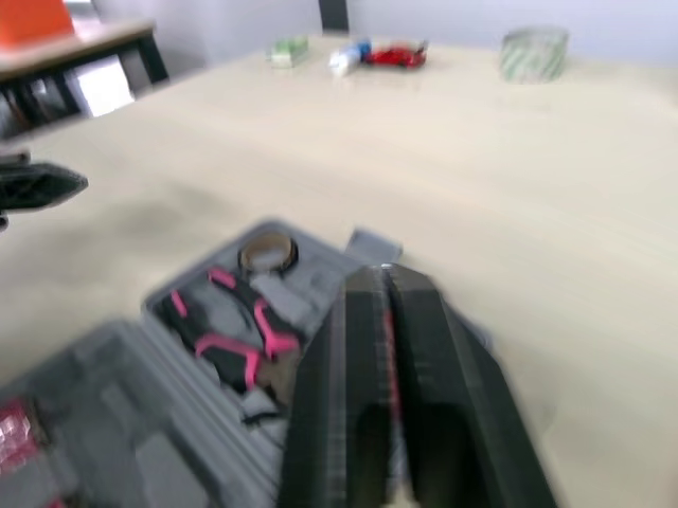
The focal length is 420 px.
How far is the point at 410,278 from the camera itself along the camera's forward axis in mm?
82

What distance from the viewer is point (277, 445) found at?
0.695 ft

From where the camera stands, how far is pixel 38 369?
0.253 metres

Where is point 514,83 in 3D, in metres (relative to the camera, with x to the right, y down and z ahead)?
(0.225, -0.216, 0.538)

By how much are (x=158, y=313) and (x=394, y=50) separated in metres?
0.523

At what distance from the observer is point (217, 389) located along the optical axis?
0.722ft

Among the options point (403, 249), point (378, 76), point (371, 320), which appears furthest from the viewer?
point (378, 76)

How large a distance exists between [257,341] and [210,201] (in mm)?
217

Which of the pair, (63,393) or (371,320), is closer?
(371,320)

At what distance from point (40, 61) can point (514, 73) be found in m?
1.182

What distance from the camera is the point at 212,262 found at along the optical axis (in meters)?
0.293

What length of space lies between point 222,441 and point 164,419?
39 millimetres

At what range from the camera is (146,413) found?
22.3 centimetres

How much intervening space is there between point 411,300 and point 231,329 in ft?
0.636

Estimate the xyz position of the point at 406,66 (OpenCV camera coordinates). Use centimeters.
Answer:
(9.5, -26.6, 60.3)

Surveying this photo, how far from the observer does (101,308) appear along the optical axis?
31.4 centimetres

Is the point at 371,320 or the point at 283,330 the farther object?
the point at 283,330

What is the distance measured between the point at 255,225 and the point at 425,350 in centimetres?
25.9

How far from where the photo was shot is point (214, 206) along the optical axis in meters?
0.402

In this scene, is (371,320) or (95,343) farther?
(95,343)

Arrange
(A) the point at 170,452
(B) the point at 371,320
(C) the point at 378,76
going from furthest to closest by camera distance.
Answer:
1. (C) the point at 378,76
2. (A) the point at 170,452
3. (B) the point at 371,320

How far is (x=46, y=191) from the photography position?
0.299m

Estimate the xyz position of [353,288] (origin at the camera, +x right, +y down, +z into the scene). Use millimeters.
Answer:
(2, 7, 79)
